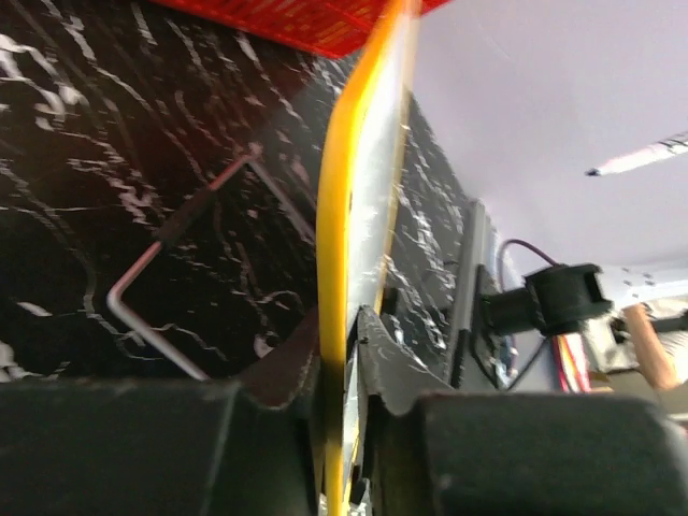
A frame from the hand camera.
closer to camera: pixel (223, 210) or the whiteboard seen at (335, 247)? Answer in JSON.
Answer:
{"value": "whiteboard seen at (335, 247)"}
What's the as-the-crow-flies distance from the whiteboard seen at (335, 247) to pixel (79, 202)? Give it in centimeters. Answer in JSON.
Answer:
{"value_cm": 15.8}
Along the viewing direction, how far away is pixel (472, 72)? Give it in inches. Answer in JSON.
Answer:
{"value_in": 27.3}
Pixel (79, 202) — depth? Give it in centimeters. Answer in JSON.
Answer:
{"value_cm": 18.9}
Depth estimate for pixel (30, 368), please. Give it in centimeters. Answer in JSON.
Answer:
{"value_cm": 15.4}
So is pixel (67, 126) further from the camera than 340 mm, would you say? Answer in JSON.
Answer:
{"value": false}
